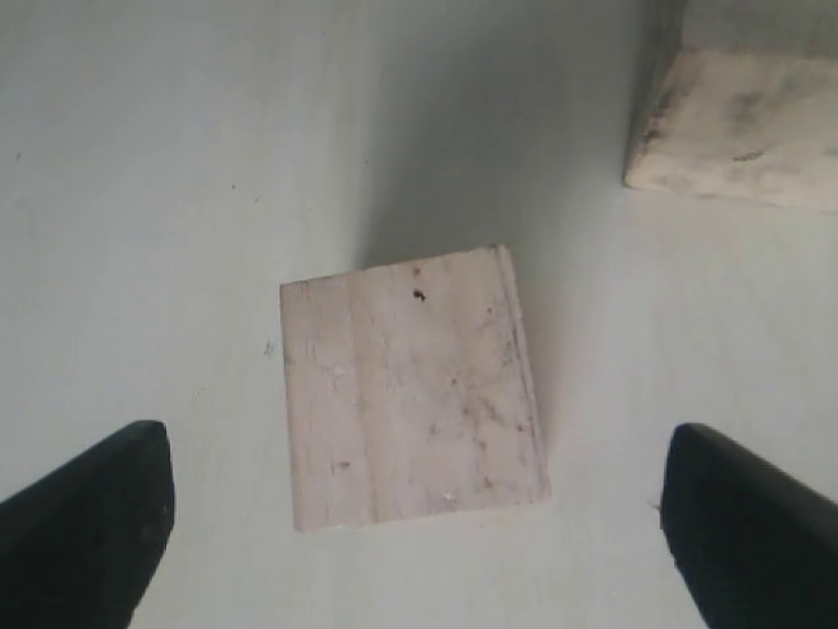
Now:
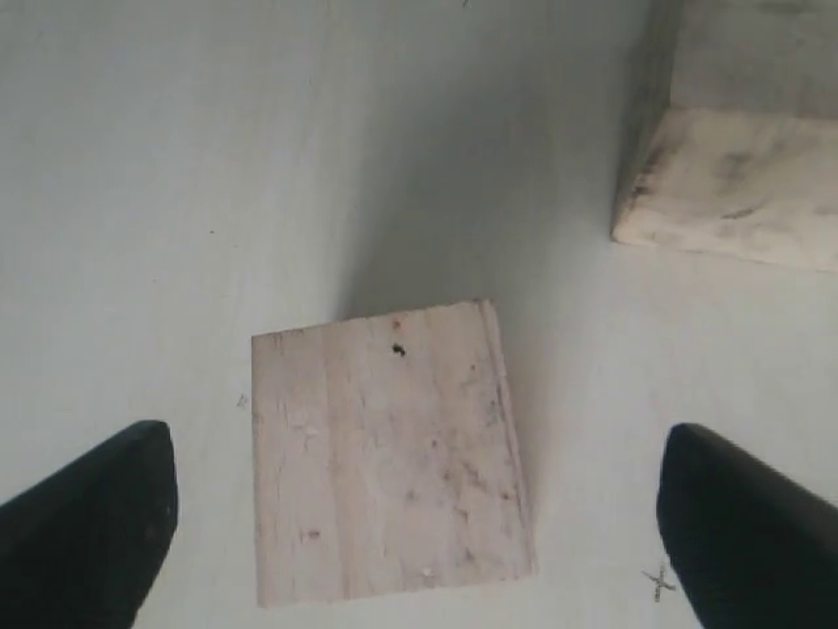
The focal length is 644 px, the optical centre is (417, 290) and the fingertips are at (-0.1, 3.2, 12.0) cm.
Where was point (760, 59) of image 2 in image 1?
[770, 1]
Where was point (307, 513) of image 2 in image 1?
[337, 446]
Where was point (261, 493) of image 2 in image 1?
[294, 427]
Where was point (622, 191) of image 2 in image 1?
[635, 136]
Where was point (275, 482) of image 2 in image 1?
[307, 418]
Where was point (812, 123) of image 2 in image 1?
[822, 63]
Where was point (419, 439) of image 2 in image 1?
[439, 377]
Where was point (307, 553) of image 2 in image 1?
[338, 482]
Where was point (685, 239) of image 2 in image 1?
[696, 183]
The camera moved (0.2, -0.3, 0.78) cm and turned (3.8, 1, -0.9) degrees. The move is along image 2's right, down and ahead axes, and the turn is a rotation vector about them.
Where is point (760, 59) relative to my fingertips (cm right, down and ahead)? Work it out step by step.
In image 1: (770, 1)
Lens distortion: small
Corrected for the turn = (770, 1) rotated by (-3.8, -1, 0.9) degrees = (750, 59)
Parallax in x = 750 − 760 = -10 px
Pixels from centre = 750 − 417 = 333 px
Depth = (focal length × move right − pixels from centre × move ahead) / parallax = (644 × 0.2 − 333 × 0.78) / (-10) = (128.8 − 259.74) / (-10) = -130.94 / (-10) = 13.1 cm
Right of the camera = (x − centre x) × depth / focal length = (760 − 417) × 13.1 / 644 = 7.0 cm
Down from the camera = (y − centre y) × depth / focal length = (59 − 290) × 13.1 / 644 = -4.7 cm
From the fingertips = (right, down, depth) − fingertips = (7.0, -4.7, 13.1) − (-0.1, 3.2, 12.0) = (7.1, -7.9, 1.1) cm
Between the fingers? no
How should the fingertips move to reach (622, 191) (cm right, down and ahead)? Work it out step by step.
In image 1: (635, 136)
Lens distortion: small
Corrected for the turn = (635, 136) rotated by (-3.8, -1, 0.9) degrees = (622, 185)
Parallax in y = 185 − 191 = -6 px, too small to triangulate
Depth ≈ 20.5 cm
Right of the camera = (x − centre x) × depth / focal length = (622 − 417) × 20.5 / 644 = 6.5 cm
Down from the camera = (y − centre y) × depth / focal length = (191 − 290) × 20.5 / 644 = -3.2 cm
From the fingertips = (right, down, depth) − fingertips = (6.5, -3.2, 20.5) − (-0.1, 3.2, 12.0) = (6.6, -6.4, 8.5) cm
Between the fingers? no
